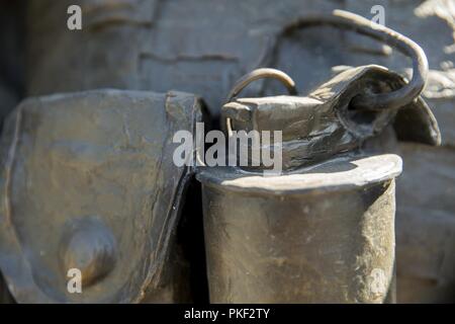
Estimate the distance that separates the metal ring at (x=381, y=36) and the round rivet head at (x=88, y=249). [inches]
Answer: 6.6
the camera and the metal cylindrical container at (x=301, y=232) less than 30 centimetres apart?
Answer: no
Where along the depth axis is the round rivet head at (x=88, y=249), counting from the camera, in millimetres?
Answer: 460
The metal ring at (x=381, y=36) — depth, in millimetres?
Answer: 476
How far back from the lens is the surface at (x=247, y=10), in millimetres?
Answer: 531
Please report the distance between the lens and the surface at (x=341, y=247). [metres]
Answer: 0.415
